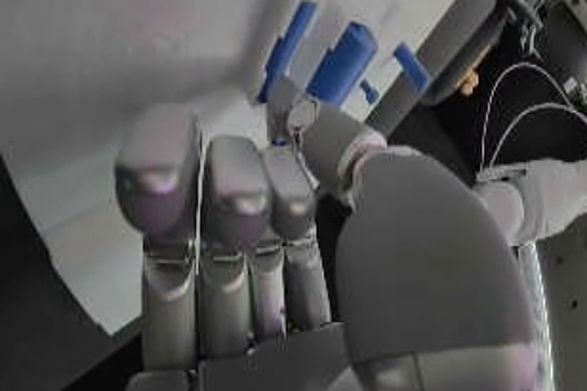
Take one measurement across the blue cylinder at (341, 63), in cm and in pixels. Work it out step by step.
True size ≈ 2.3 cm
Edges: (326, 53), (361, 76)
Apparent size = √((361 − 326)² + (76 − 53)²) = 42 px
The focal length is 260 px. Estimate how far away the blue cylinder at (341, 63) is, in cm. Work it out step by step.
Distance from the camera = focal length × true size ÷ apparent size = 260 × 2.3 ÷ 42 = 14.2 cm
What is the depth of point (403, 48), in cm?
23.3
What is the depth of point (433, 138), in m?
2.47
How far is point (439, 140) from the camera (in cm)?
261.6
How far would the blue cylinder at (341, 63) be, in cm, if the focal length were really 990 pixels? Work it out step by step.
Distance from the camera = focal length × true size ÷ apparent size = 990 × 2.3 ÷ 42 = 54.2 cm
